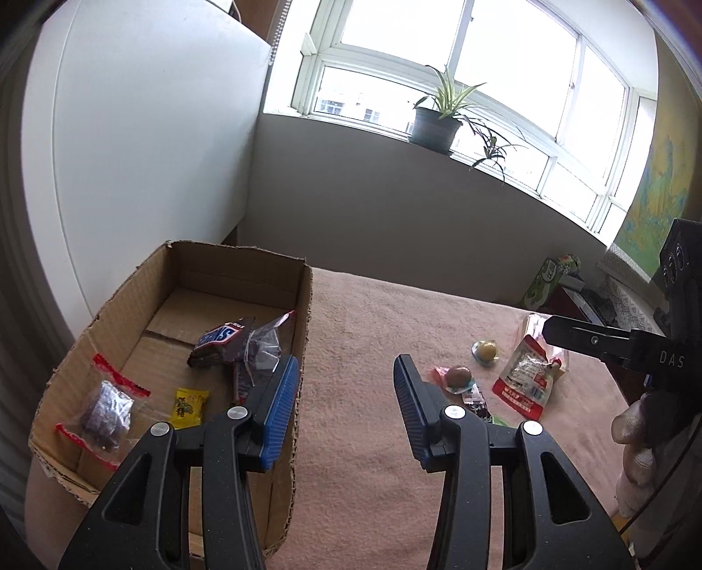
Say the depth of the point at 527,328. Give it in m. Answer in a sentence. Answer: It's roughly 0.340 m from the lens.
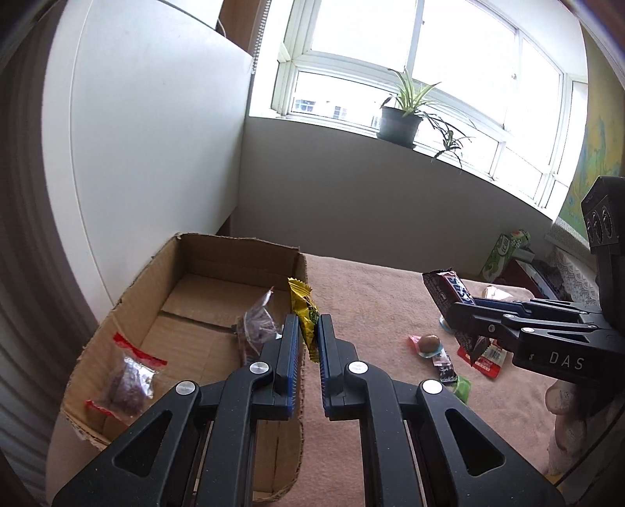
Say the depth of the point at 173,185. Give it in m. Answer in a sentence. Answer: It's roughly 0.359 m from the lens.
